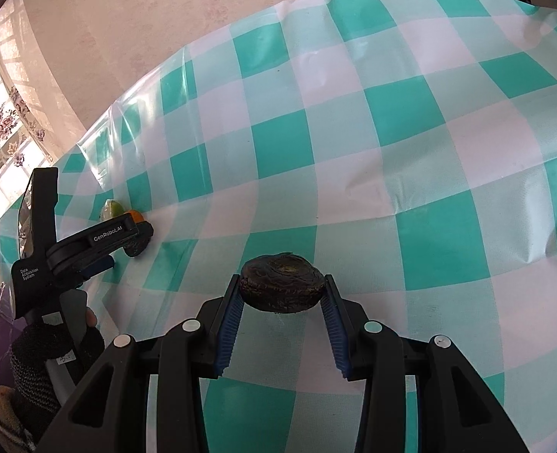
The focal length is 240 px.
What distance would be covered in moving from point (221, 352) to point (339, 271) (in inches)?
3.60

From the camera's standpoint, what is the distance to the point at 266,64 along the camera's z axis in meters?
0.200

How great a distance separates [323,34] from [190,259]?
0.249 metres

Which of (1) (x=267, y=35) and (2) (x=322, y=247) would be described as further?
(1) (x=267, y=35)

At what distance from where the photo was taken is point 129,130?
11.17 inches

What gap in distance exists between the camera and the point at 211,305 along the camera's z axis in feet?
0.307

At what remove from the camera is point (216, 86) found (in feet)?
0.722

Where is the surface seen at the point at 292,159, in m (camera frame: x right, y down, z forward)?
(0.012, -0.059, 0.203)

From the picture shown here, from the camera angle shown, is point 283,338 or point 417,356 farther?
point 283,338

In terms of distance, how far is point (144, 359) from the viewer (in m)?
0.063

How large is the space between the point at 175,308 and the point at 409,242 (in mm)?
179

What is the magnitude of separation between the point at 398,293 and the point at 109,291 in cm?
29.6

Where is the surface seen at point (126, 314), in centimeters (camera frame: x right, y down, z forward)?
(-15.2, 8.8, 18.9)

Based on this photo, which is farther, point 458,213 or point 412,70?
point 412,70

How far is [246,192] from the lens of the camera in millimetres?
224

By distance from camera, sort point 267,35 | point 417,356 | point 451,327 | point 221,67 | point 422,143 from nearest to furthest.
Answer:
point 417,356, point 451,327, point 422,143, point 267,35, point 221,67

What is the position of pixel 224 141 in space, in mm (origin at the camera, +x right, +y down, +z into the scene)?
(-56, -88, 230)

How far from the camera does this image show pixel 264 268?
0.111 meters

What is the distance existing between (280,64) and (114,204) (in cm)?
29.7

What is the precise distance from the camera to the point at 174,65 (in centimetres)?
22.7

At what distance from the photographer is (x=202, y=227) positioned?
22.5 centimetres

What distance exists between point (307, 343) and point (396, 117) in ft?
0.564

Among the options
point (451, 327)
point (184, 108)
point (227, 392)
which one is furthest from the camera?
point (184, 108)
